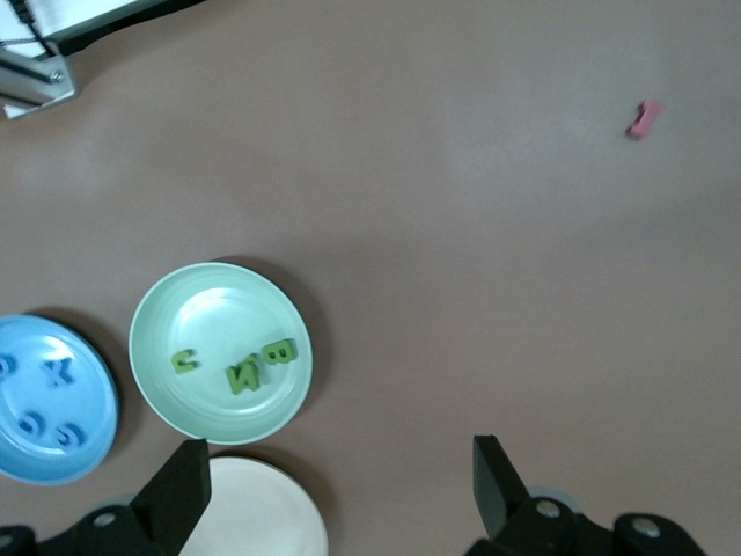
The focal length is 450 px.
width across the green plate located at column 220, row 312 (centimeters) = 20
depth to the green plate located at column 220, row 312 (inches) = 19
